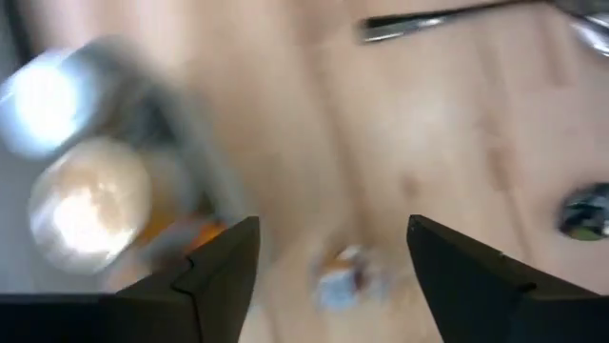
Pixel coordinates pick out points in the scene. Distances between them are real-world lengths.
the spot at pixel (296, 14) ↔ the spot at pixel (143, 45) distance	135 millimetres
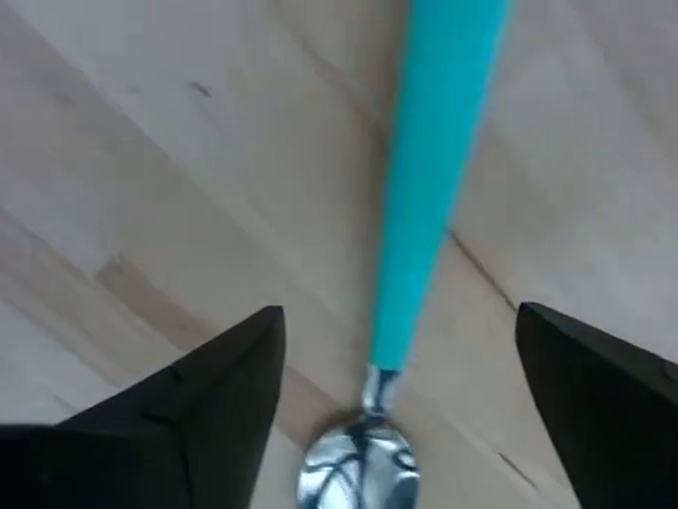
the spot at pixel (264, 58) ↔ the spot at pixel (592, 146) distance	79 millimetres
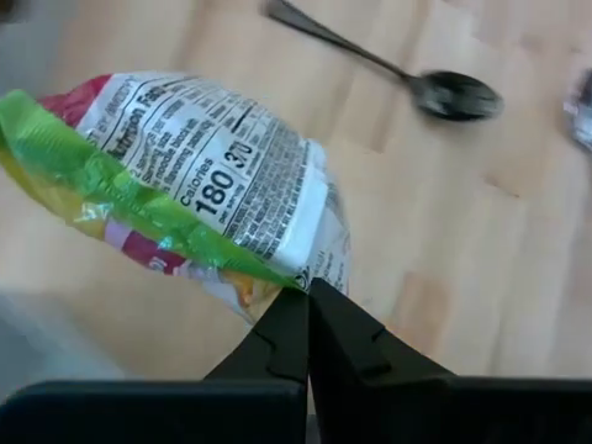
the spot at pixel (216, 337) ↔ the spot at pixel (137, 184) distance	202 millimetres
